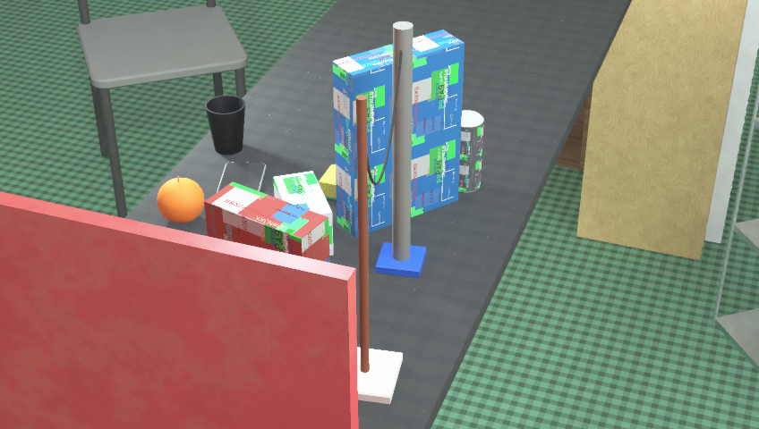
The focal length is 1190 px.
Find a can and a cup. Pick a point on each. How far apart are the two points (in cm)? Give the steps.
Can: at (471, 151), depth ~ 194.7 cm
Cup: at (226, 122), depth ~ 205.7 cm
Offset in the image plane ~ 41.9 cm
Depth offset = 205.7 - 194.7 = 11.0 cm
Total distance = sqrt(offset in the image plane**2 + depth offset**2) = sqrt(41.9**2 + 11.0**2) = 43.3 cm
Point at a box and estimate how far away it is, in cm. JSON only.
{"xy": [427, 128], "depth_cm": 185.9}
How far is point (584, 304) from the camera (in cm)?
314.6
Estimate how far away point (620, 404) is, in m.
2.824
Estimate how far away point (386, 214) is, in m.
1.900
